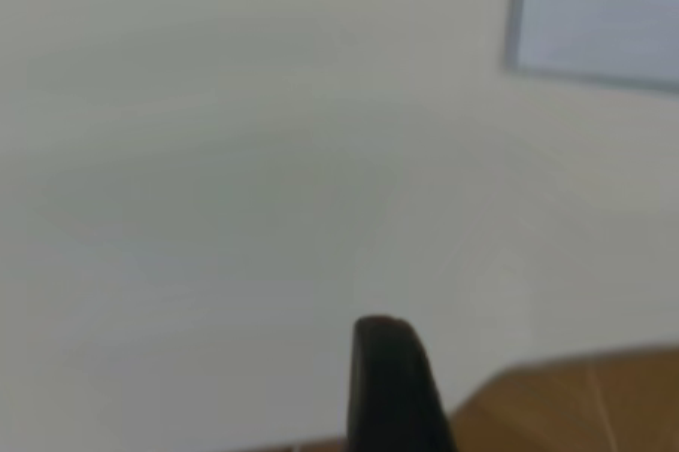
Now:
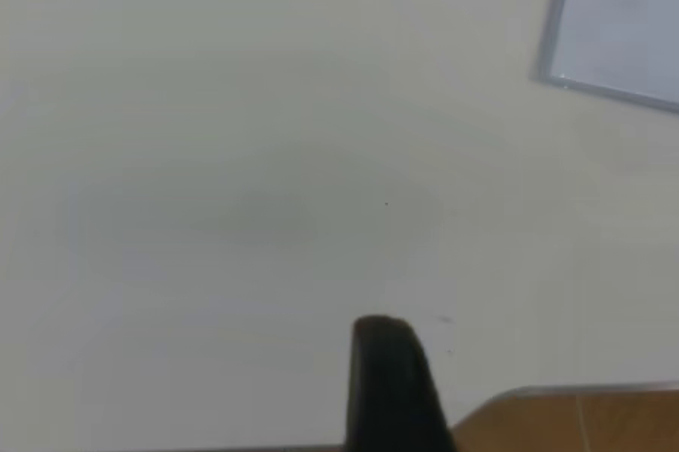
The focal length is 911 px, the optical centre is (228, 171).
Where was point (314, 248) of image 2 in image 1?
[313, 251]
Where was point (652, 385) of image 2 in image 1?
[637, 348]
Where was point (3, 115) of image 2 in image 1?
[6, 154]
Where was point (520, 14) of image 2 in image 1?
[484, 5]
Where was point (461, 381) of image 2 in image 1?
[462, 363]
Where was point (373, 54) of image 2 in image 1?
[350, 58]
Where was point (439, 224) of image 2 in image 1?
[427, 216]
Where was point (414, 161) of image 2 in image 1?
[398, 159]
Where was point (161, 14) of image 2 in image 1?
[145, 39]
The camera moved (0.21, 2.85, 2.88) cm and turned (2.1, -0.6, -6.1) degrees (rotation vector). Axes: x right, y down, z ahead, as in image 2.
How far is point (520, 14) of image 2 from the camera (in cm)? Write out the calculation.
Same point in image 1: (484, 5)
Lens distortion: small
Corrected for the turn = (484, 5) rotated by (-2.1, 0.6, 6.1) degrees = (507, 67)
Parallax in y = 67 - 14 = 53 px
Pixels from centre = 67 - 171 = -104 px
Depth = (focal length × move down - pixels from centre × move ahead) / parallax = (911 × 2.85 - (-104) × 2.88) / 53 = (2596.35 - (-299.52)) / 53 = 2895.87 / 53 = 54.6 cm
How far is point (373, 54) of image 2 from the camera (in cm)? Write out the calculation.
Same point in image 1: (350, 58)
Lens distortion: small
Corrected for the turn = (350, 58) rotated by (-2.1, 0.6, 6.1) degrees = (369, 106)
Parallax in y = 106 - 54 = 52 px
Pixels from centre = 106 - 171 = -65 px
Depth = (focal length × move down - pixels from centre × move ahead) / parallax = (911 × 2.85 - (-65) × 2.88) / 52 = (2596.35 - (-187.2)) / 52 = 2783.55 / 52 = 53.5 cm
